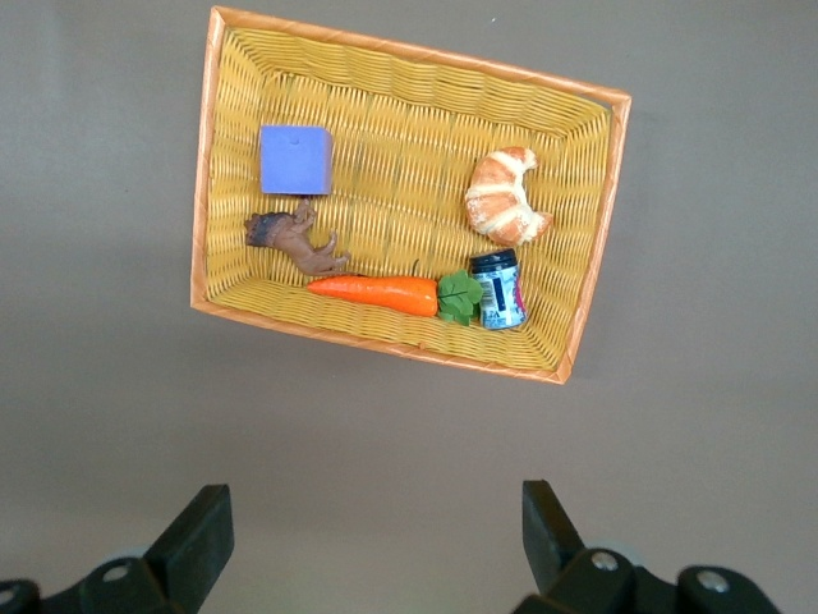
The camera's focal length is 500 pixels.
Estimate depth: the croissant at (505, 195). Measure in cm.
48.3
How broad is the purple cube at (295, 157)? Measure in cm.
6.5
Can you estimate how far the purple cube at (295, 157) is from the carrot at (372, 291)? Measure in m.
0.152
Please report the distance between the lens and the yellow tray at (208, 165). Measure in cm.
46.4
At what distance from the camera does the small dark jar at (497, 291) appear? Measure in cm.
50.0
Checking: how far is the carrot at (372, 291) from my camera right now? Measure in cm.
52.1
